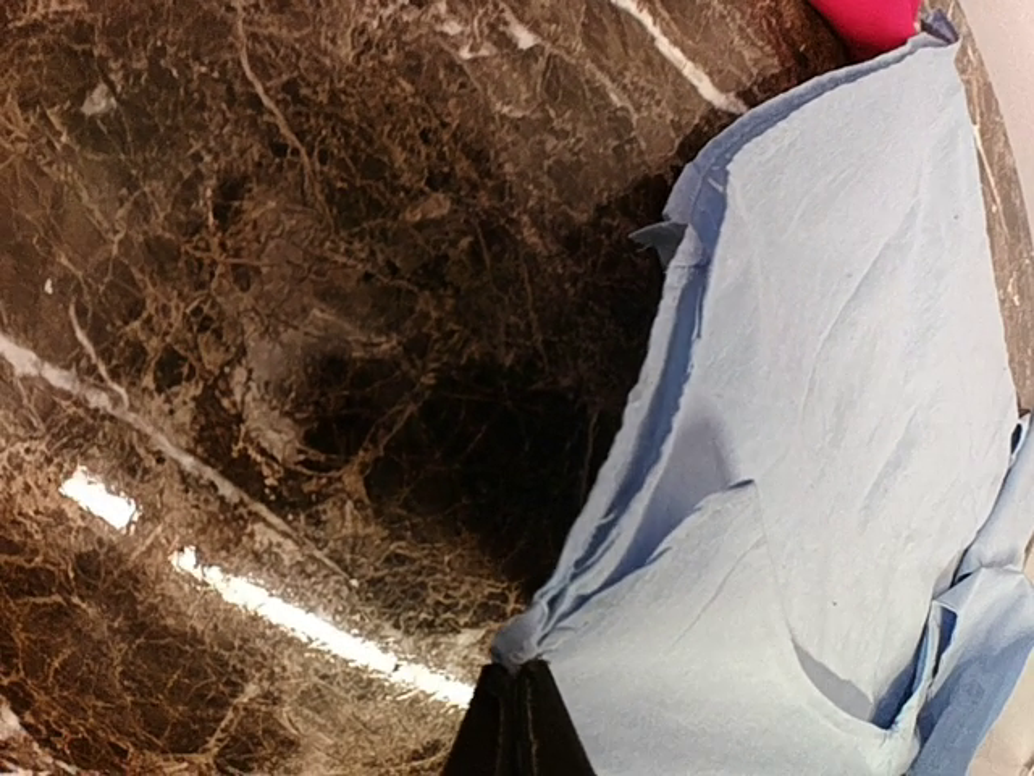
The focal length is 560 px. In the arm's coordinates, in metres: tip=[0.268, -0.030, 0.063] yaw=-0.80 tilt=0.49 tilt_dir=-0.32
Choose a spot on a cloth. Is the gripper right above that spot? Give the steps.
Cloth: pixel (777, 670)
Going straight down, the gripper lands at: (426, 560)
Gap right in the picture ≈ 0.136 m
Gap up in the picture ≈ -0.083 m
Picture right, in the arm's axes = (cos(yaw), sin(yaw)) = (cos(-0.80), sin(-0.80)) = (0.697, -0.717)
Picture up, in the arm's axes = (-sin(yaw), cos(yaw)) = (0.717, 0.697)
Move = gap right · picture right + gap up · picture up = 0.136 · (0.697, -0.717) + (-0.083) · (0.717, 0.697) = (0.035, -0.155) m
Target = tip + move = (0.268, -0.030) + (0.035, -0.155) = (0.303, -0.185) m
Distance to move = √(0.035² + (-0.155)²) = 0.159 m
Lined up (within 0.02 m)? 0.159 ≥ 0.02, so no
